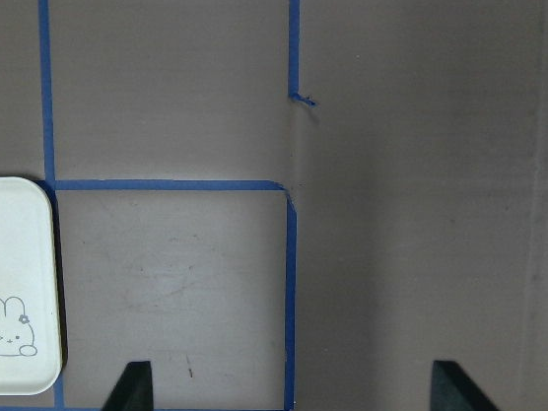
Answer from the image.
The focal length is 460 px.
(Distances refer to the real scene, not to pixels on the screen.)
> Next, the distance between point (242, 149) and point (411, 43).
About 18.9 centimetres.
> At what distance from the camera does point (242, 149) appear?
About 44.8 centimetres.
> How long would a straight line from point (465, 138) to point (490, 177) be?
About 4.6 centimetres.
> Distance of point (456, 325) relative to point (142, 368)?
About 40.9 centimetres.
